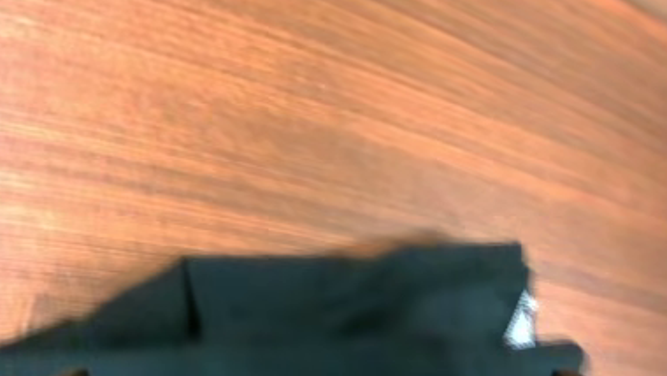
Prompt: Depth reading at the spot at pixel (327, 169)? (in cm) Just the number.
Response: 28.9

Prompt: I need to know which is nearer the camera, the spot at pixel (239, 122) or the spot at pixel (50, 231).
Response: spot at pixel (50, 231)

Prompt: camera to the spot at pixel (434, 338) distance pls
(in cm) Just the number.
Response: 28.6

Prompt: What's the depth to the spot at pixel (548, 130)? (in cm) Just the number.
Response: 36.9

Prompt: is the spot at pixel (292, 99) more distant from the lens than the spot at pixel (580, 69)
Answer yes or no.
Response: no

Prompt: The spot at pixel (292, 99) and the spot at pixel (327, 169): distance? (in cm) Just the number.
Response: 3.9

Prompt: Taking depth into account, what's the distance between the spot at pixel (434, 338) and the spot at pixel (50, 231)? (in cm) Just the number.
Response: 18.4

Prompt: Estimate the distance that separates the spot at pixel (548, 130) and the spot at pixel (239, 122). (in cm) Just the number.
Response: 20.7

